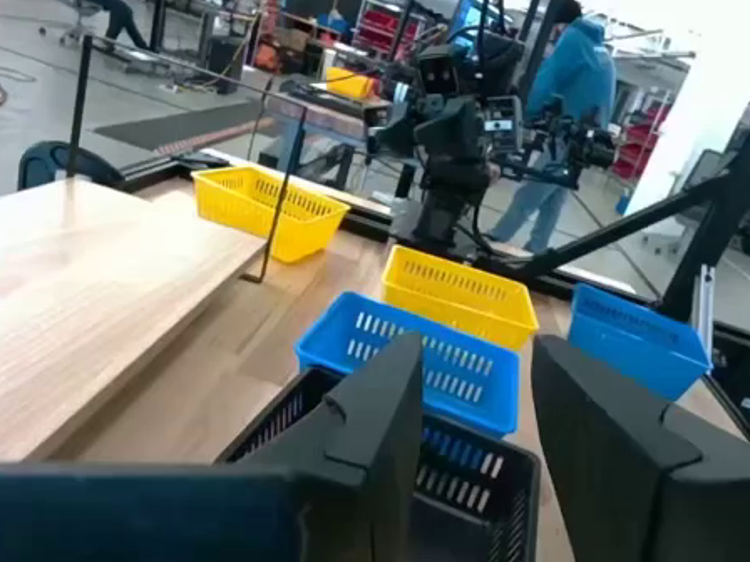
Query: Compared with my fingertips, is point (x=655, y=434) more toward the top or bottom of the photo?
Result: Point (x=655, y=434) is nearer the bottom of the photo than the fingertips.
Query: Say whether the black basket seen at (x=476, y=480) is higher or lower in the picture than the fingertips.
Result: The black basket seen at (x=476, y=480) is lower in the picture.
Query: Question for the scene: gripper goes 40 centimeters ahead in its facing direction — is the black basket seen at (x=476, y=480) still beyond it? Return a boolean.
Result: False
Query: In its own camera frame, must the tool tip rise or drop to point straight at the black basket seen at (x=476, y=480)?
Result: Down, in the image.
